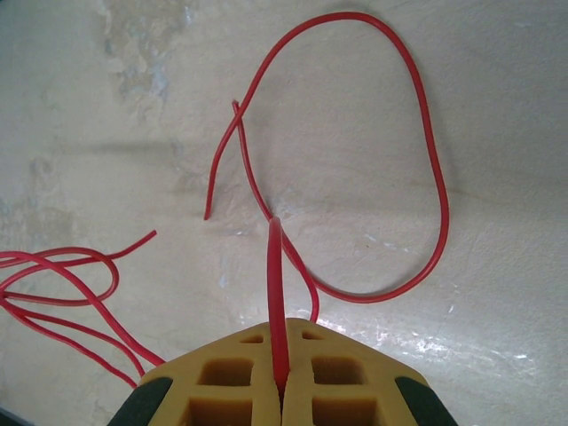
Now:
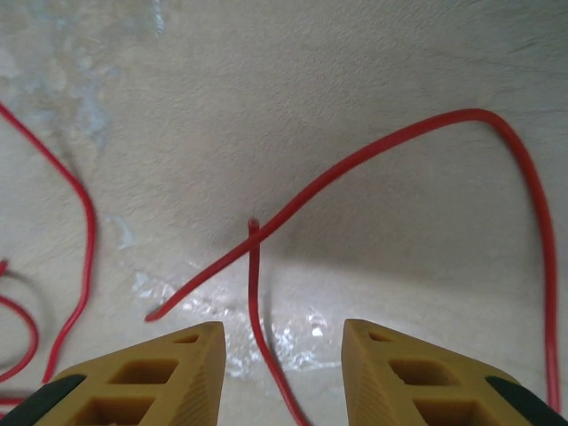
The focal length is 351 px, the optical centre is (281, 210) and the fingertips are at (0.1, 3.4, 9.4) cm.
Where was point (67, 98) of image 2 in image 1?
[147, 75]
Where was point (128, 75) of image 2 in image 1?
[175, 53]
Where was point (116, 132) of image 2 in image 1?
[171, 87]
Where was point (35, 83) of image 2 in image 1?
[132, 71]
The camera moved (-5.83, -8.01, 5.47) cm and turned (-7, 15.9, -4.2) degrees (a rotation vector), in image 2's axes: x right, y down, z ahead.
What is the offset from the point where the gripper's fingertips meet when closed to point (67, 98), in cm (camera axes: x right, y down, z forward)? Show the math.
In image 1: (147, 75)
Lens distortion: small
Without the rotation = (147, 75) rotated by (7, -15.9, 4.2) degrees = (20, -22)
Shift in y = -22 - 98 = -120 px
Pixels from centre = -22 - 210 = -232 px
Depth = (focal length * move down - pixels from centre * move ahead) / shift = (351 * (-8.01) - (-232) * 5.47) / (-120) = (-2811.51 - (-1269.04)) / (-120) = -1542.47 / (-120) = 12.9 cm
Right of the camera = (x - centre x) * depth / focal length = (67 - 281) * 12.9 / 351 = -7.9 cm
Down from the camera = (y - centre y) * depth / focal length = (98 - 210) * 12.9 / 351 = -4.1 cm
Offset = (right, down, depth) - fingertips = (-7.9, -4.1, 12.9) - (0.1, 3.4, 9.4) = (-8.0, -7.5, 3.5) cm
Between the fingers? no
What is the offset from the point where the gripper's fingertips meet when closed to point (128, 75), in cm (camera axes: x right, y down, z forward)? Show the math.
In image 1: (175, 53)
Lens distortion: small
Without the rotation = (175, 53) rotated by (7, -15.9, 4.2) degrees = (59, -42)
Shift in y = -42 - 75 = -117 px
Pixels from centre = -42 - 210 = -252 px
Depth = (focal length * move down - pixels from centre * move ahead) / shift = (351 * (-8.01) - (-252) * 5.47) / (-117) = (-2811.51 - (-1378.44)) / (-117) = -1433.07 / (-117) = 12.2 cm
Right of the camera = (x - centre x) * depth / focal length = (128 - 281) * 12.2 / 351 = -5.3 cm
Down from the camera = (y - centre y) * depth / focal length = (75 - 210) * 12.2 / 351 = -4.7 cm
Offset = (right, down, depth) - fingertips = (-5.3, -4.7, 12.2) - (0.1, 3.4, 9.4) = (-5.4, -8.1, 2.8) cm
Between the fingers? no
